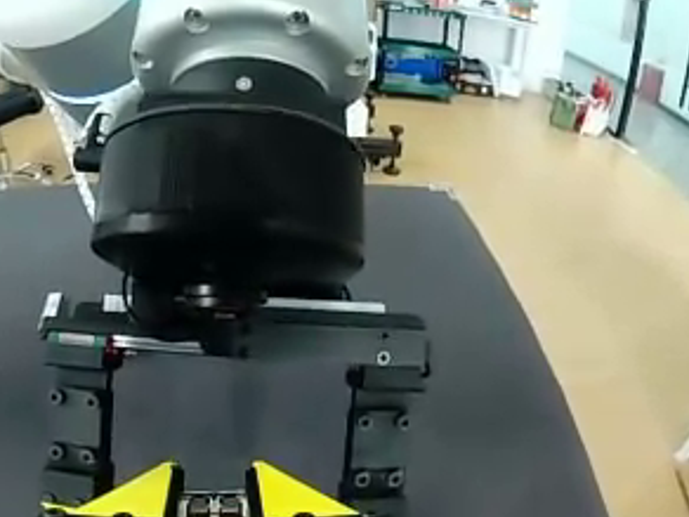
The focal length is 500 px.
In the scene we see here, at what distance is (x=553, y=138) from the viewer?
130.11 inches

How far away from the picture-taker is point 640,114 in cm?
352.2

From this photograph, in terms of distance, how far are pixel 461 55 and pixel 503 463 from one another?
4.01m

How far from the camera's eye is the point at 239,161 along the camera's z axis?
9.6 centimetres

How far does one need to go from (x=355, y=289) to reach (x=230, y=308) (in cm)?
36.9

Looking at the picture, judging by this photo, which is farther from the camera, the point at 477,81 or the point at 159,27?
the point at 477,81

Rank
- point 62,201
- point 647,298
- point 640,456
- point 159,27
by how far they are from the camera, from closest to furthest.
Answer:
point 159,27 < point 62,201 < point 640,456 < point 647,298

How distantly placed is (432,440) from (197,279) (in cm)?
28.8

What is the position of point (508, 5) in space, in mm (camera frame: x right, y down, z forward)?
(1532, -2171, 3801)

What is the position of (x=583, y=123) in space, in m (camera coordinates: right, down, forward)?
(1.945, -1.059, 3.545)

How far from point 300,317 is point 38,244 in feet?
1.54

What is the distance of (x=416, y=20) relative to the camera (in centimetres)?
366.1

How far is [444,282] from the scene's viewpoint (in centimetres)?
51.3

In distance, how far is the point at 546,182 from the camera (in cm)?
262.6

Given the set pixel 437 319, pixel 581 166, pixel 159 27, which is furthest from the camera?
pixel 581 166

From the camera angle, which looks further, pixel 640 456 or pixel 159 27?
pixel 640 456

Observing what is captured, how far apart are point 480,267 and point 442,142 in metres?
2.51

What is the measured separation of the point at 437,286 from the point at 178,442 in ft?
0.97

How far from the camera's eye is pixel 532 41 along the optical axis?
13.186 feet

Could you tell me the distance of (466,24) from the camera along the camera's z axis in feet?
12.61

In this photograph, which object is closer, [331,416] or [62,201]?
[331,416]

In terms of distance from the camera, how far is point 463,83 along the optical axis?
3.81 meters

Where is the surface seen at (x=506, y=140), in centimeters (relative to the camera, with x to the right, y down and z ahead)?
(107.9, -76.3, 308.9)
